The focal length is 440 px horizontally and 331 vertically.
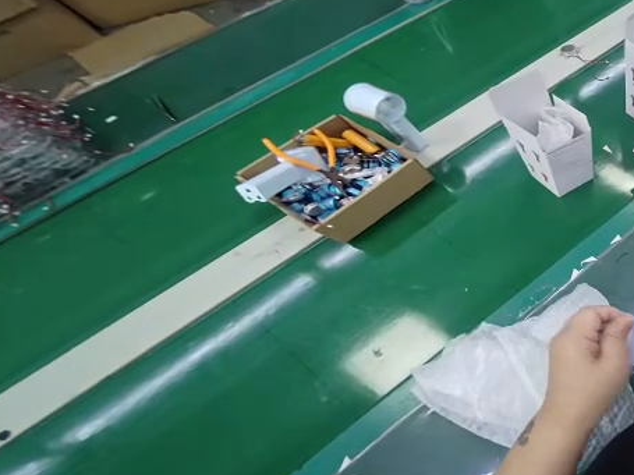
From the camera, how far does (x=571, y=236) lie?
0.602 meters

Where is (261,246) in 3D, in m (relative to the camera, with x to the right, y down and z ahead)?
(-0.074, 0.018, 0.836)

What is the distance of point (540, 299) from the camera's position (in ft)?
1.833

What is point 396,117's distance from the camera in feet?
2.278

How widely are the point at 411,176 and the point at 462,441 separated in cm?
47.3

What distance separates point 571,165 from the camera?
0.534 meters

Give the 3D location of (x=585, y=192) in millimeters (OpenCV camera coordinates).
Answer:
(376, -97, 634)

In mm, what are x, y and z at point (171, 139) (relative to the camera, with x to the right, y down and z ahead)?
(-220, -229, 1044)

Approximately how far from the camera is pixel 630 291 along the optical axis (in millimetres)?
497

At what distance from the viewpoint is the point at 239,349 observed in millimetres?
786

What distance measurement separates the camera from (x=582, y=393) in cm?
28.7

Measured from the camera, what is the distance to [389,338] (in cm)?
67.2

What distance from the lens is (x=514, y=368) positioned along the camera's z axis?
48.5 centimetres
